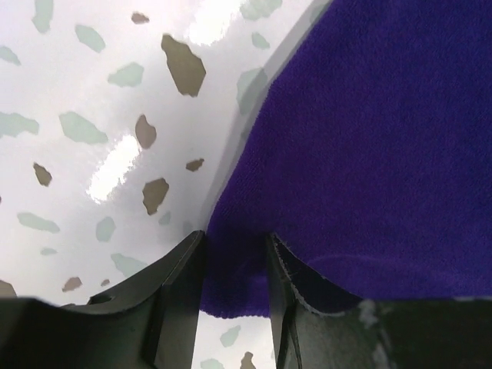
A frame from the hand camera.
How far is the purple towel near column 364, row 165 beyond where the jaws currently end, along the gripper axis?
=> 25 mm
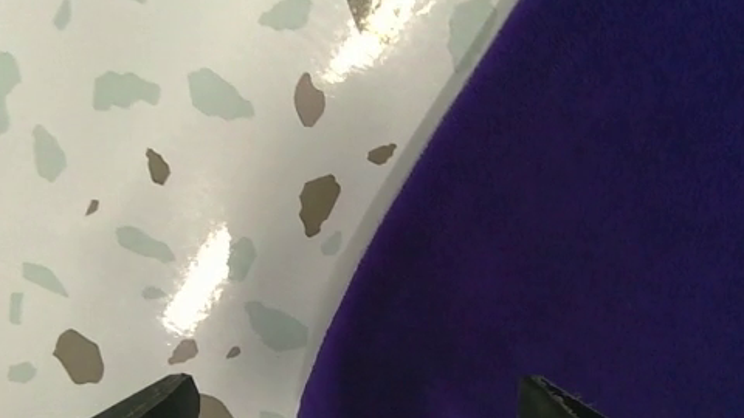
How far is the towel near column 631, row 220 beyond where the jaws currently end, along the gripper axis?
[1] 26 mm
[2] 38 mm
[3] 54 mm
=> [3] 54 mm
